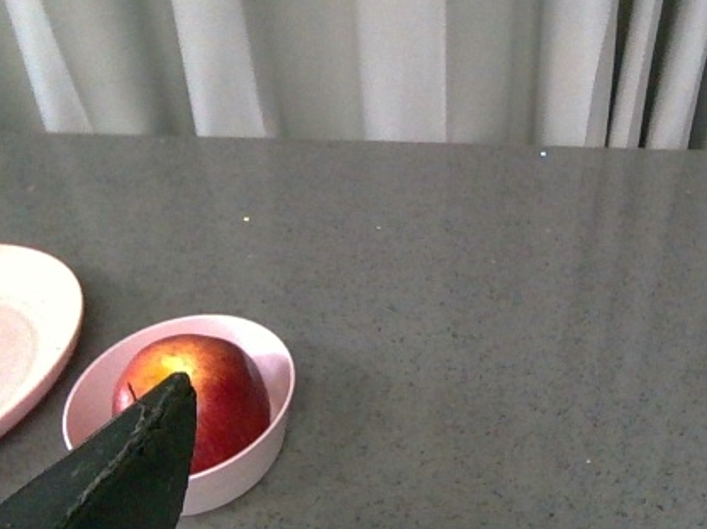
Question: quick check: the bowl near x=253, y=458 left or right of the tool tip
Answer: Left, I think.

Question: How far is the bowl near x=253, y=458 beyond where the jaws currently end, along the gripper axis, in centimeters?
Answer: Estimated 16.6 centimeters.

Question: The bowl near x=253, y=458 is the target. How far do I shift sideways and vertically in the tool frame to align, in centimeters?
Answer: Move 9.3 centimeters left and 20.0 centimeters down.

